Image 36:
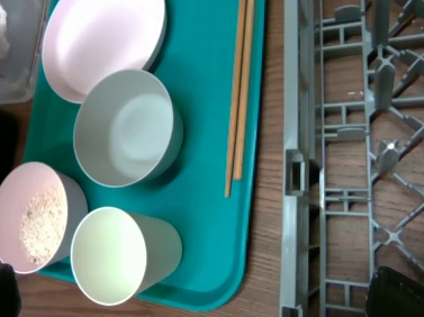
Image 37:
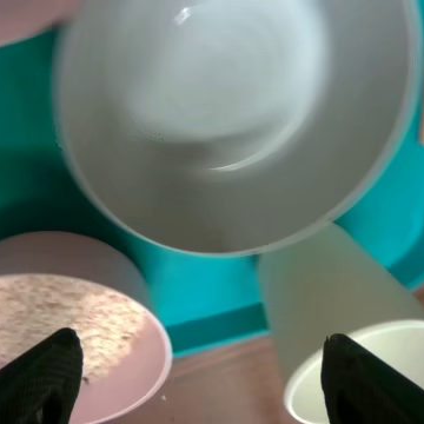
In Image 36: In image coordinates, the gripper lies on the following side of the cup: right.
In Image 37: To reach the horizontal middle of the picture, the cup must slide left.
